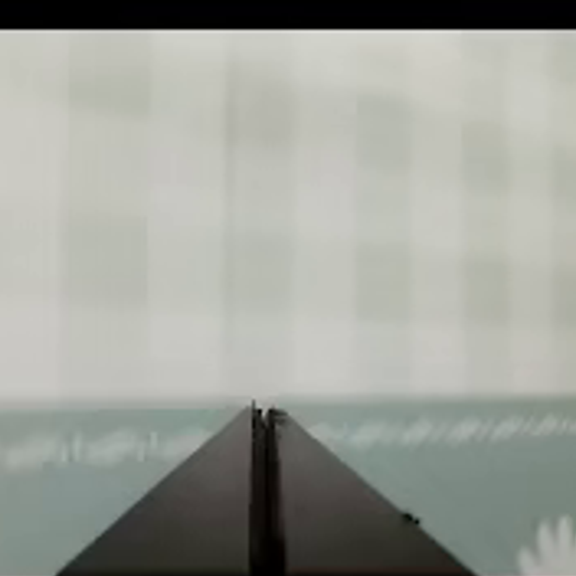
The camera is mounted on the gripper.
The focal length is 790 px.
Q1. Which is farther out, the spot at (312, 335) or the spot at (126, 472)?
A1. The spot at (312, 335) lies farther out.

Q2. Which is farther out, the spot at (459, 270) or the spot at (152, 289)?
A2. The spot at (459, 270) lies farther out.

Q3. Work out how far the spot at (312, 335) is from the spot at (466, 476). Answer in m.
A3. Best guess: 0.129 meters.

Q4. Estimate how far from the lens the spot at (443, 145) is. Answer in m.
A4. Its depth is about 0.454 meters.

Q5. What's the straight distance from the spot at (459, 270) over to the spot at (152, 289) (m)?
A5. That's roughly 0.189 meters.

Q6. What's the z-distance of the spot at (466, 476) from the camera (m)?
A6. 0.442 meters, roughly.

